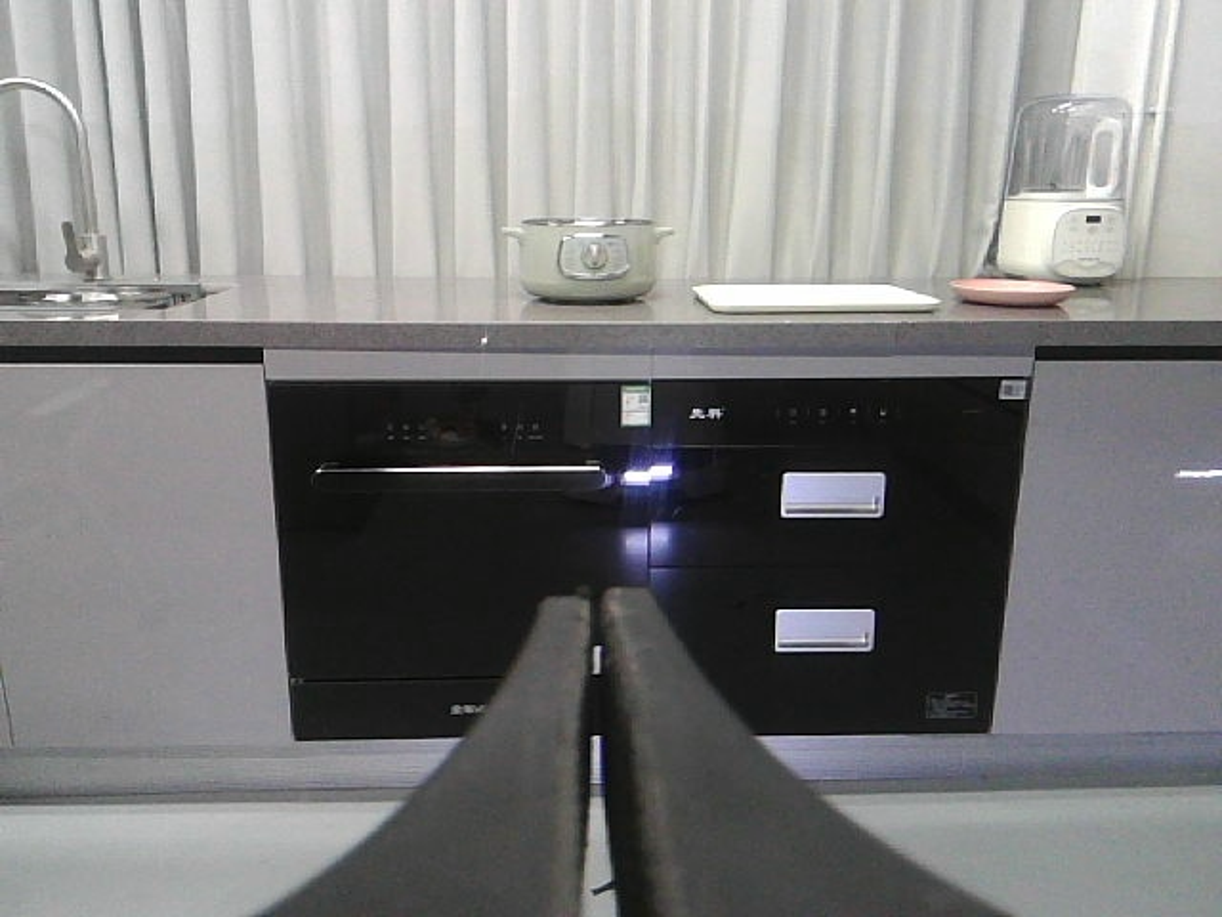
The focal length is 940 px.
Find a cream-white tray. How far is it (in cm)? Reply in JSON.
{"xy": [814, 300], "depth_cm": 160.8}
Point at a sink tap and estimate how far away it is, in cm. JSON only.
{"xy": [83, 251], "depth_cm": 178.6}
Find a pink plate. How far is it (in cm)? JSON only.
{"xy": [1014, 291], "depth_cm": 156.3}
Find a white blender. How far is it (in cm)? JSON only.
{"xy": [1064, 191], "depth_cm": 186.3}
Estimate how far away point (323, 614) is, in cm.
151.5
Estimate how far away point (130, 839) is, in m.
1.507
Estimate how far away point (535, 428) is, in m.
1.452
